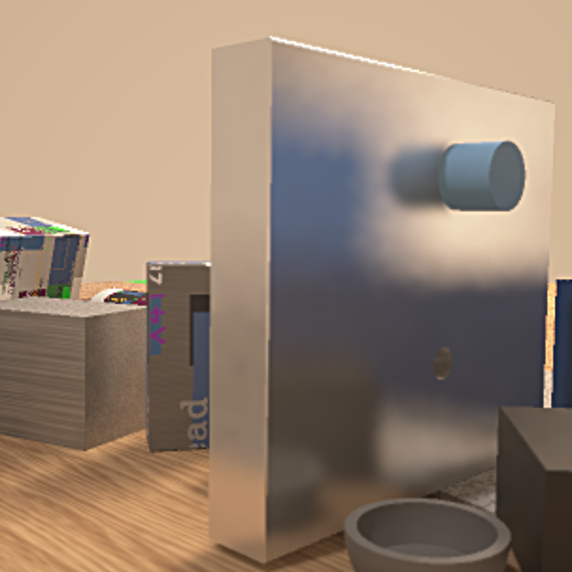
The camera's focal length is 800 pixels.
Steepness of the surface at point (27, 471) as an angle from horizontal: 0°
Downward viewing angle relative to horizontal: 5°
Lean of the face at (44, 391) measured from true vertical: 0°
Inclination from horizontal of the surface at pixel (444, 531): 73°
